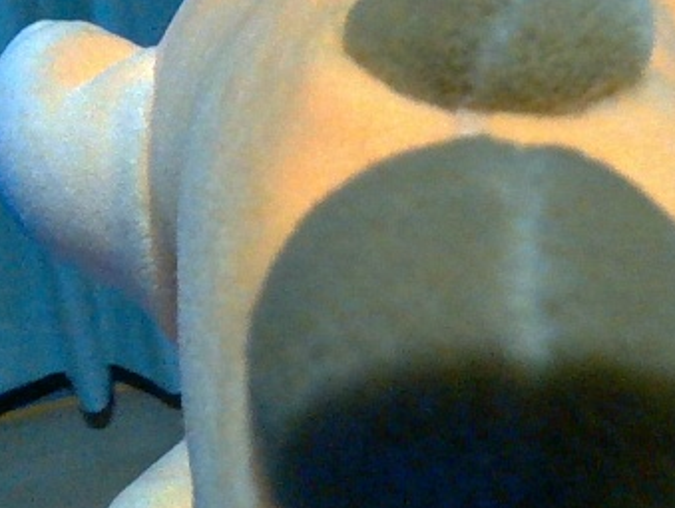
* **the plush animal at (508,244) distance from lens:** 77 mm.
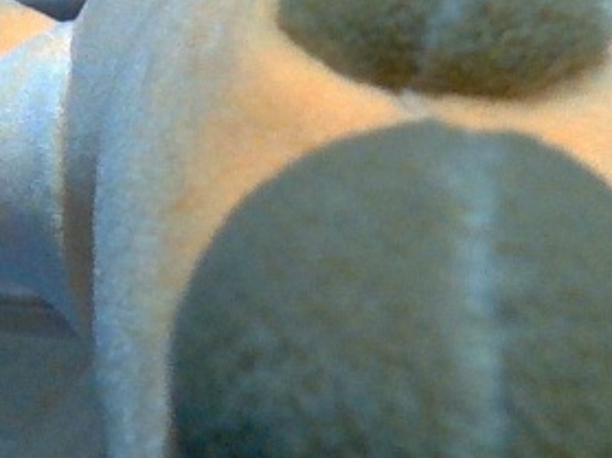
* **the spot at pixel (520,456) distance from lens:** 61 mm.
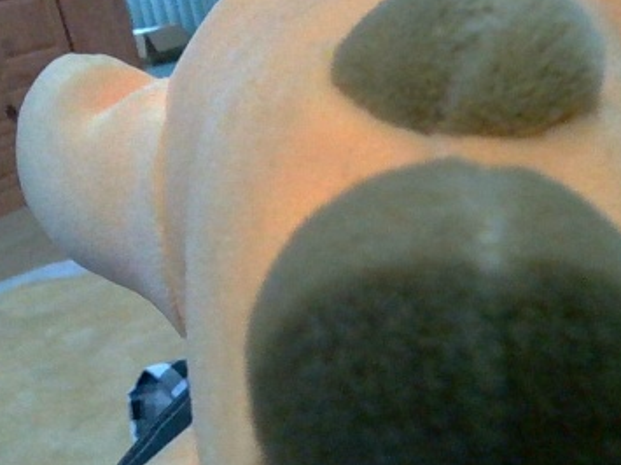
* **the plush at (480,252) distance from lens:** 87 mm.
